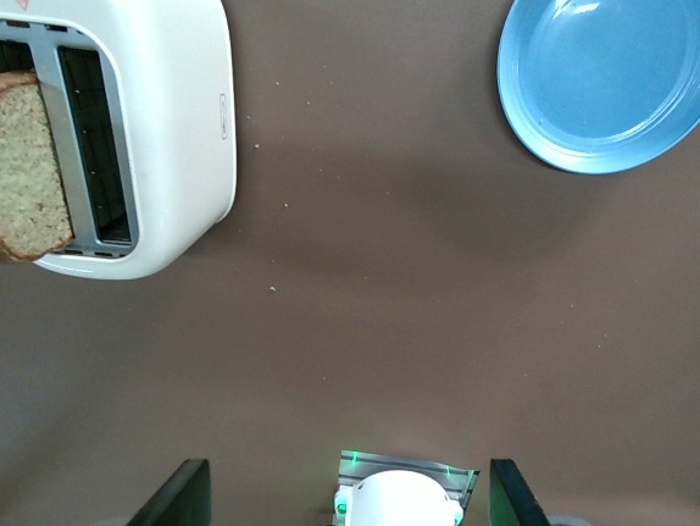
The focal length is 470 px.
How far to go forward till I'm level with the blue plate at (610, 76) (inches)?
11.0
Is the toaster on the gripper's right or left side?
left
Suppose you drive the end effector forward by 4in. Would you still come up short of the slice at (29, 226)? True or false?
True
How much farther forward along the approach axis is the toaster than the fingertips (inches)?
5.5
Please state the horizontal and vertical adjustment that aligns the gripper's axis with the slice. Use inches. Use signs: + is right and up.
[-8.5, 3.6]
